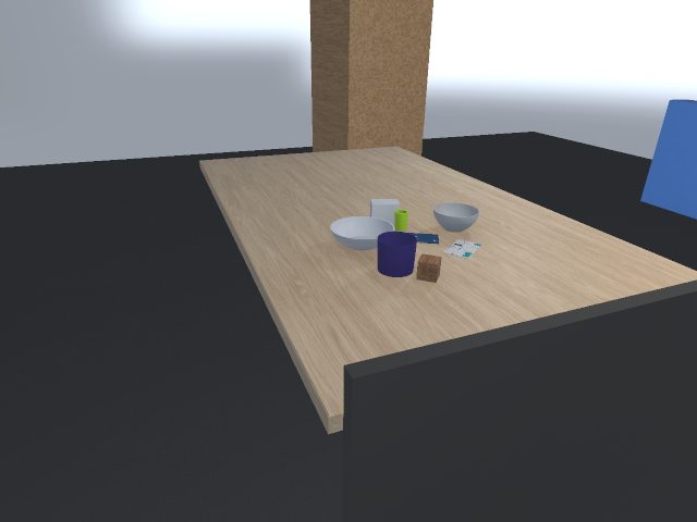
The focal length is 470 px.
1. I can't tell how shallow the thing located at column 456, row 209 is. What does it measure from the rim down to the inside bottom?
0.040 m
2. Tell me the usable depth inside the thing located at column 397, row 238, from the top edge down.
0.056 m
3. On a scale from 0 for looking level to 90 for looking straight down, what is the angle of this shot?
25 deg
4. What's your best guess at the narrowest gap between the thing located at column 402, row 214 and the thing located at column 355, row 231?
0.049 m
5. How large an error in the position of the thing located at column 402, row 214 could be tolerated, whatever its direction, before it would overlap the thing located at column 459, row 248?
0.119 m
